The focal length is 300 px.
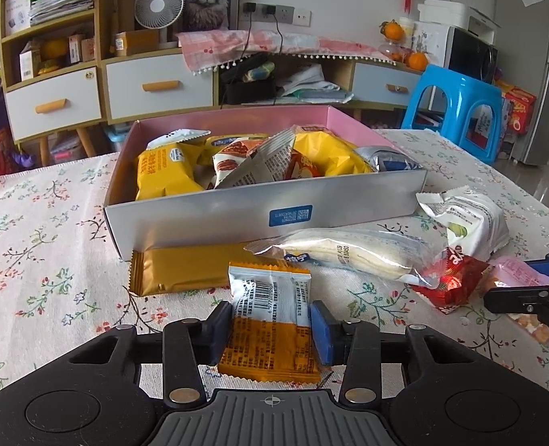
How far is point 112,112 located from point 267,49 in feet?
1.881

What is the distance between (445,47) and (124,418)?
1600mm

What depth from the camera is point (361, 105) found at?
3.813ft

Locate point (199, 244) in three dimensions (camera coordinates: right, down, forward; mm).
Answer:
(-51, 14, 201)

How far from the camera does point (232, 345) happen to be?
127 millimetres

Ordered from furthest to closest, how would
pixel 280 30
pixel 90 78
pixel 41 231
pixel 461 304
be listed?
pixel 280 30 → pixel 90 78 → pixel 41 231 → pixel 461 304

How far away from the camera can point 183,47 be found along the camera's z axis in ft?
2.740

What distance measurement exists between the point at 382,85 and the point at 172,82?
85.1cm

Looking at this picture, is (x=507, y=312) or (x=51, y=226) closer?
(x=507, y=312)

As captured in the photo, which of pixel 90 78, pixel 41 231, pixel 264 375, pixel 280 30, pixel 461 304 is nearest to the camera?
pixel 264 375

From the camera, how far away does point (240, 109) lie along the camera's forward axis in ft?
1.137

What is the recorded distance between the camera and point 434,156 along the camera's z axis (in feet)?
1.334

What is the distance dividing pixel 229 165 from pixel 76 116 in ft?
3.068

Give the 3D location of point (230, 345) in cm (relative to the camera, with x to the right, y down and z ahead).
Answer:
(-2.0, 5.5, 12.7)

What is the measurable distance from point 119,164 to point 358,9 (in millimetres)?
1455

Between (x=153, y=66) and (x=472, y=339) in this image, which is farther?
(x=153, y=66)

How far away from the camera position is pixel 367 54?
1049 mm

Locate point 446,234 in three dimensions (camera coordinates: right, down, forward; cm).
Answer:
(15.4, 0.9, 23.7)

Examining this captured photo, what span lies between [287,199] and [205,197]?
0.183ft

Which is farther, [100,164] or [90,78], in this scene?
[90,78]

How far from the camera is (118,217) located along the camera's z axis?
173 mm

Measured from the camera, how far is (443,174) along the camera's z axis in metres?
0.355

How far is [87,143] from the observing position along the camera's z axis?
3.002 feet
